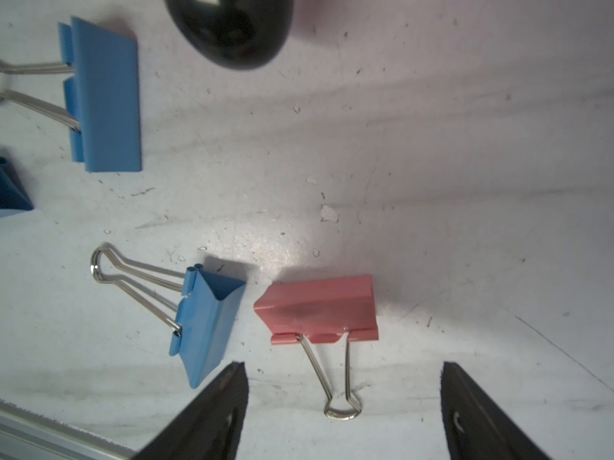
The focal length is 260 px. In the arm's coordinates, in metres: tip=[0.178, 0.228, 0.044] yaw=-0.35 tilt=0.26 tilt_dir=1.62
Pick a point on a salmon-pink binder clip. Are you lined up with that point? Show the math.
Salmon-pink binder clip: at (313, 310)
Going straight down, the gripper lands at: (350, 343)
Offset right in the picture: about -0.016 m
Offset up in the picture: about 0.015 m
Picture right, in the arm's axes = (cos(yaw), sin(yaw)) = (cos(-0.35), sin(-0.35)) = (0.939, -0.343)
Picture up, in the arm's axes = (-sin(yaw), cos(yaw)) = (0.343, 0.939)
Move = offset right * picture right + offset up * picture up = -0.016 * (0.939, -0.343) + 0.015 * (0.343, 0.939) = (-0.010, 0.020) m
Goal = tip + move = (0.178, 0.228) + (-0.010, 0.020) = (0.168, 0.248) m
Length of the move = sqrt((-0.010)^2 + 0.020^2) = 0.022 m
Lined up (within 0.02 m)? 0.022 >= 0.02, so no
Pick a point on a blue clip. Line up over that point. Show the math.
Blue clip: at (211, 291)
Going straight down, the gripper lands at: (350, 343)
Offset right in the picture: about -0.061 m
Offset up in the picture: about 0.020 m
Picture right, in the arm's axes = (cos(yaw), sin(yaw)) = (cos(-0.35), sin(-0.35)) = (0.939, -0.343)
Picture up, in the arm's axes = (-sin(yaw), cos(yaw)) = (0.343, 0.939)
Move = offset right * picture right + offset up * picture up = -0.061 * (0.939, -0.343) + 0.020 * (0.343, 0.939) = (-0.050, 0.040) m
Goal = tip + move = (0.178, 0.228) + (-0.050, 0.040) = (0.128, 0.268) m
Length of the move = sqrt((-0.050)^2 + 0.040^2) = 0.064 m
Lined up to begin with (within 0.02 m)? 0.064 >= 0.02, so no
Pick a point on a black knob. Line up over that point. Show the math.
Black knob: at (236, 31)
Going straight down, the gripper lands at: (350, 343)
Offset right in the picture: about -0.027 m
Offset up in the picture: about 0.101 m
Picture right, in the arm's axes = (cos(yaw), sin(yaw)) = (cos(-0.35), sin(-0.35)) = (0.939, -0.343)
Picture up, in the arm's axes = (-sin(yaw), cos(yaw)) = (0.343, 0.939)
Move = offset right * picture right + offset up * picture up = -0.027 * (0.939, -0.343) + 0.101 * (0.343, 0.939) = (0.009, 0.104) m
Goal = tip + move = (0.178, 0.228) + (0.009, 0.104) = (0.187, 0.332) m
Length of the move = sqrt(0.009^2 + 0.104^2) = 0.104 m
Lined up to begin with (within 0.02 m)? 0.104 >= 0.02, so no
